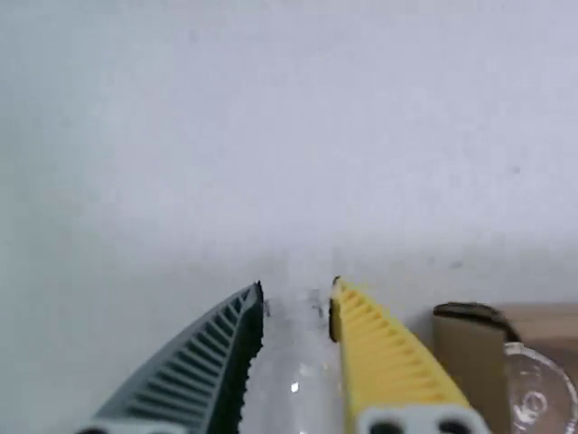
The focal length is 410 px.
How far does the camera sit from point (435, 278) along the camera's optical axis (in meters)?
0.145

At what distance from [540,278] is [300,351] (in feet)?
0.299

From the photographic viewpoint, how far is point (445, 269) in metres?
0.146

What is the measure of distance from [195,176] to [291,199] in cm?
3.6

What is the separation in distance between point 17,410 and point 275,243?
10.3 cm

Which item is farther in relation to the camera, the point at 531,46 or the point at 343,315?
the point at 531,46

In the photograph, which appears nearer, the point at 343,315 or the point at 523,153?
the point at 343,315

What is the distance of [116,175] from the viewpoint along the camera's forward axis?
0.481 ft

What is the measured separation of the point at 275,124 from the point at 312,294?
64mm

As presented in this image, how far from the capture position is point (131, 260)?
14.3 centimetres

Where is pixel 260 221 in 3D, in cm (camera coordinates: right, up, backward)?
(-1.1, -0.2, -14.6)

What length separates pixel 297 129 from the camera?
0.151 m

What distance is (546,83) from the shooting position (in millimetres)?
158

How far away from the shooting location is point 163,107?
0.494 ft

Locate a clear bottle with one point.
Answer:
(294, 380)

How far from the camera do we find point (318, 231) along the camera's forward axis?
5.76 inches

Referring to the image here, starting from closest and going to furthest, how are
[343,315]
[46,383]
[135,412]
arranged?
1. [135,412]
2. [343,315]
3. [46,383]

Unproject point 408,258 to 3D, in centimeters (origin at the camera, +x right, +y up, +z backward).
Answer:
(4.2, -1.5, -14.6)
